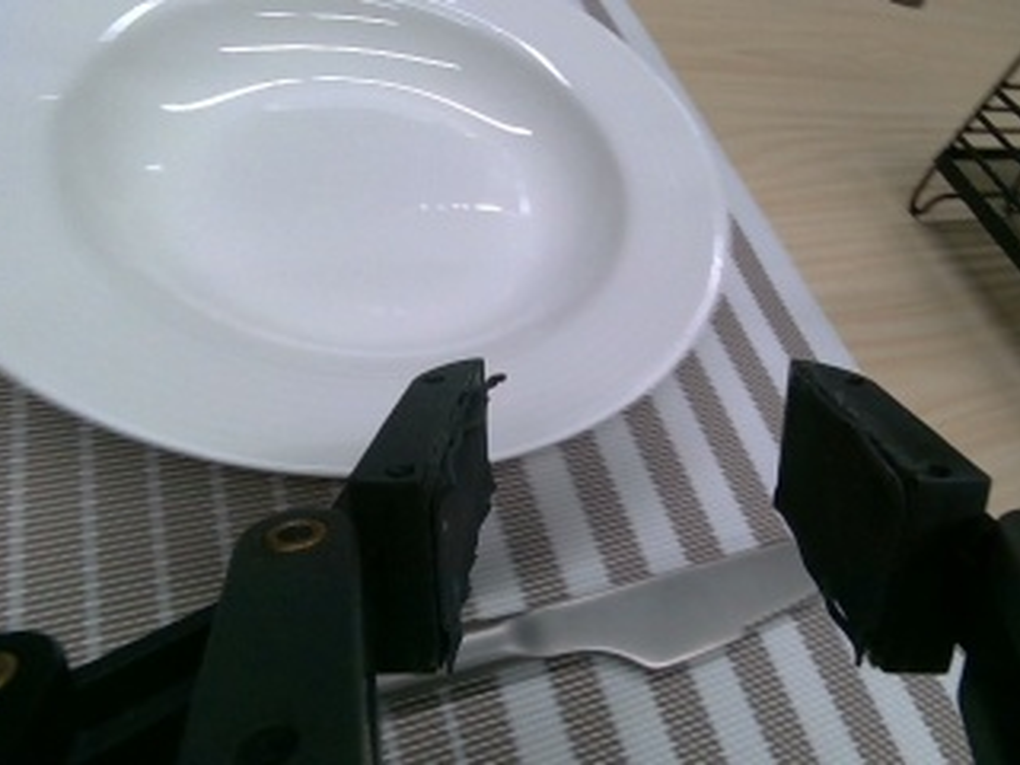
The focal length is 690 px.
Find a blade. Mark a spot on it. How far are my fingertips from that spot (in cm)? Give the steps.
Where the fingertips would meet: at (643, 422), depth ≈ 11.2 cm
Blade: at (655, 613), depth ≈ 17.0 cm
Ahead = object depth - fingertip depth = 17.0 - 11.2 = 5.8 cm
Right of the fingertips ≈ 0.9 cm
Down from the fingertips ≈ 5.1 cm
Straight-line distance = sqrt(ahead^2 + right^2 + down^2) = sqrt(5.8^2 + 0.9^2 + 5.1^2) = 7.8 cm
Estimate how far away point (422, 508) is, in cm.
7.3
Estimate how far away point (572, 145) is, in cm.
23.3
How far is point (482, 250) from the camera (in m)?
0.215
